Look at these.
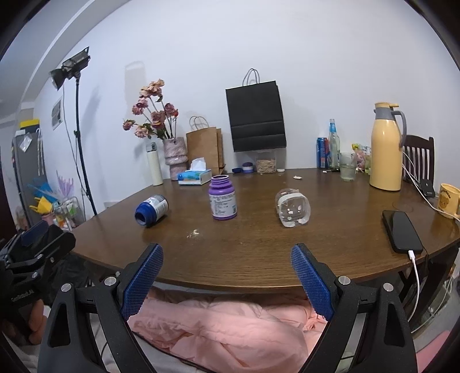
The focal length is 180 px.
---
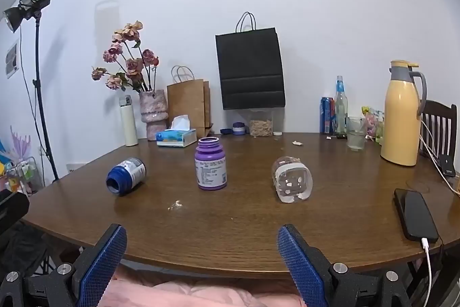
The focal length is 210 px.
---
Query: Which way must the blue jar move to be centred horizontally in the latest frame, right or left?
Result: right
